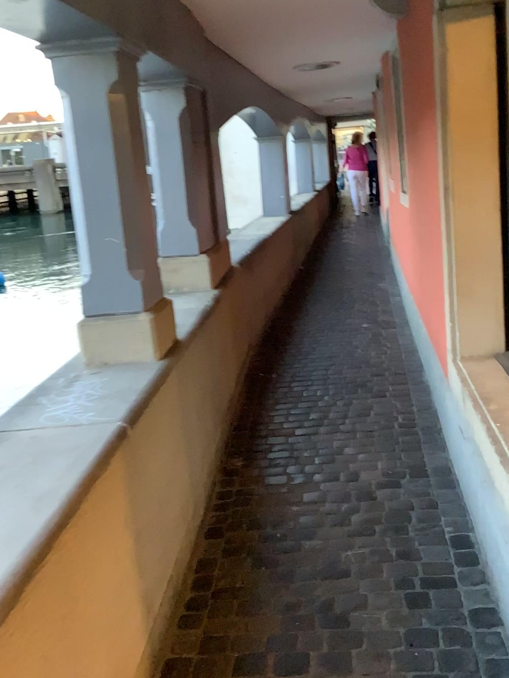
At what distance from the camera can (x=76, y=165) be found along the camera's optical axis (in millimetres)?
2611

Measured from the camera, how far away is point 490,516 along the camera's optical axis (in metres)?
2.19

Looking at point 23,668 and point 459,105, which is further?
point 459,105

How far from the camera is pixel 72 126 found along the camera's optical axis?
2584 millimetres

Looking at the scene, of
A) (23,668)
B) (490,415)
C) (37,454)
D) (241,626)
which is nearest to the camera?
(23,668)

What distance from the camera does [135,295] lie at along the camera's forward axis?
8.87ft

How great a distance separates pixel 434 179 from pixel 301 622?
1765 mm

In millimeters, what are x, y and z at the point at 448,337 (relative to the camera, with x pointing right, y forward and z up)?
(860, 3301, 5)

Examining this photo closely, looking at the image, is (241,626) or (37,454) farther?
(241,626)

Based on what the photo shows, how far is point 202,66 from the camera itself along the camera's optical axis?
3.90 meters

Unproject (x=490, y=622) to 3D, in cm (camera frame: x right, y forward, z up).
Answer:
(68, 218, -81)

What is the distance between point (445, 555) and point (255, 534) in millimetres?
698

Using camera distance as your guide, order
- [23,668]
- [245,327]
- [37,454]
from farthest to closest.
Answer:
[245,327] → [37,454] → [23,668]

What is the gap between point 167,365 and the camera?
8.92 feet

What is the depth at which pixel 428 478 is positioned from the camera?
3.10 meters

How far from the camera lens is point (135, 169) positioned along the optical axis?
103 inches

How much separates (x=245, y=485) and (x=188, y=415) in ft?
1.71

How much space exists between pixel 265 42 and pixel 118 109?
2.42 meters

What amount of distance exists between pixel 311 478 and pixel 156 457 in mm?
1044

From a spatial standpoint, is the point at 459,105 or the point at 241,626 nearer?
the point at 241,626

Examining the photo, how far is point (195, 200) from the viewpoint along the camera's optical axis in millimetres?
4019

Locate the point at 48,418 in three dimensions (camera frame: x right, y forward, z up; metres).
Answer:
(-0.58, 2.16, -0.22)

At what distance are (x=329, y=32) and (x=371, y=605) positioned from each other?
10.9ft
